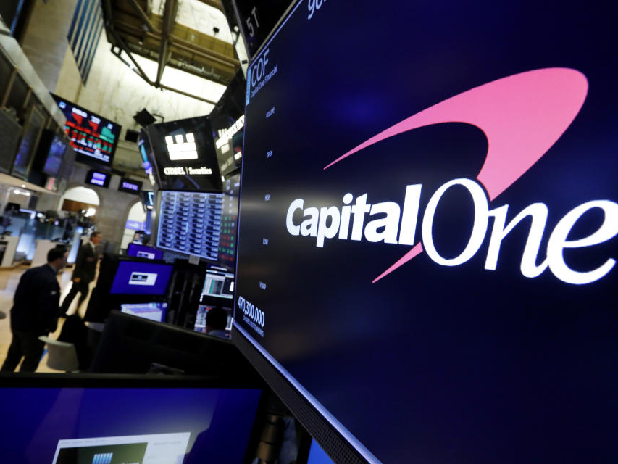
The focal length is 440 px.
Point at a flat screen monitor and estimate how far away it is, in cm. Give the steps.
Location: (185, 155)
Edge pixels: (164, 122), (208, 191)
Size in the image = sqrt((208 - 164)**2 + (191 - 122)**2) = 82 px
Actual size ~ 88.6 cm
Distance = focal length * actual size / size in the image = 440 * 88.6 / 82 = 475.4 cm
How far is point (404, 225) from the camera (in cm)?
155.4
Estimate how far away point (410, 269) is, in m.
1.53
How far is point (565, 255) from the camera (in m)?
1.24
